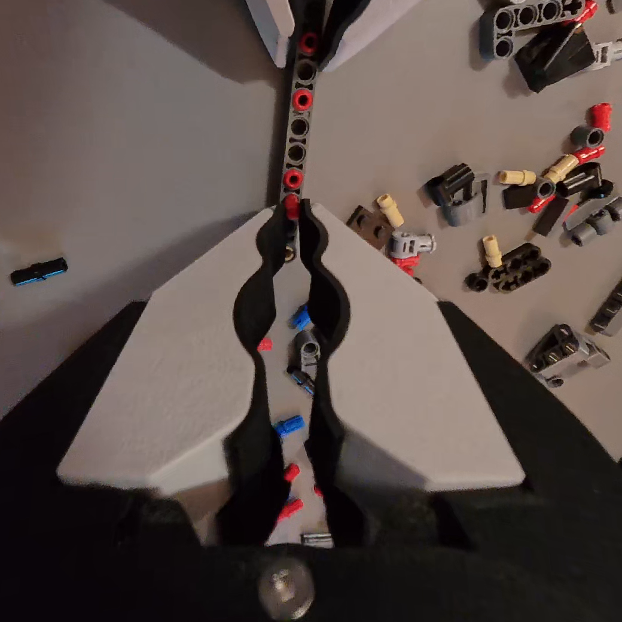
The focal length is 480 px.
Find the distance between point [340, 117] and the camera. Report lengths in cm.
15.1 centimetres

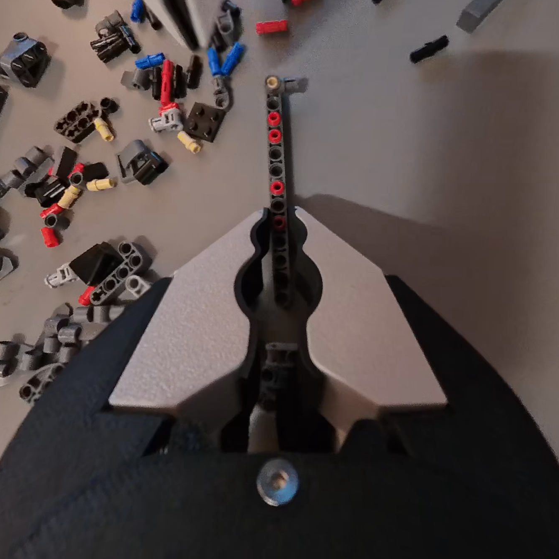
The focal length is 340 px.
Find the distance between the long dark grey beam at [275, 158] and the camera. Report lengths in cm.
15.3 centimetres

